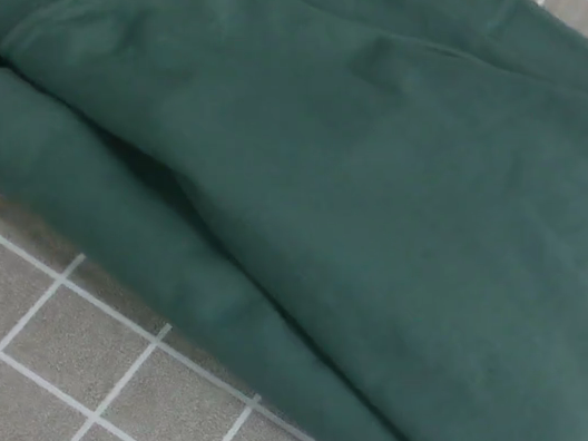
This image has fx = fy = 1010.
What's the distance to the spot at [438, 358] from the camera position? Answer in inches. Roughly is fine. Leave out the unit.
15
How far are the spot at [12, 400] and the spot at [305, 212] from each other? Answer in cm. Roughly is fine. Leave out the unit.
14
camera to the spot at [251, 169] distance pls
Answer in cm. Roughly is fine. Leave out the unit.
41
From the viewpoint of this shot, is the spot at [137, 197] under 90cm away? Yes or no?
Yes
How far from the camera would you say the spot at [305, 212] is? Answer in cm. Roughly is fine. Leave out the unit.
40
